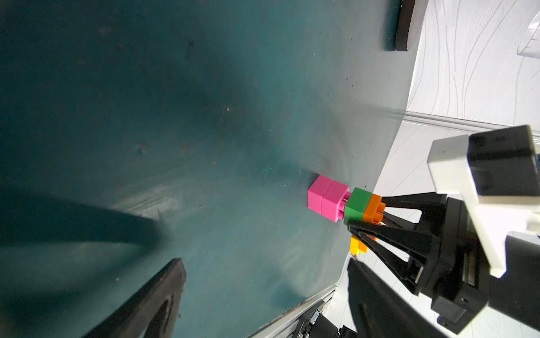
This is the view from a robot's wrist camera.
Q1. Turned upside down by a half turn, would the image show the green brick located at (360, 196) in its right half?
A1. no

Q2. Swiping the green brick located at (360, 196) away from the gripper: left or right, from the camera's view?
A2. right

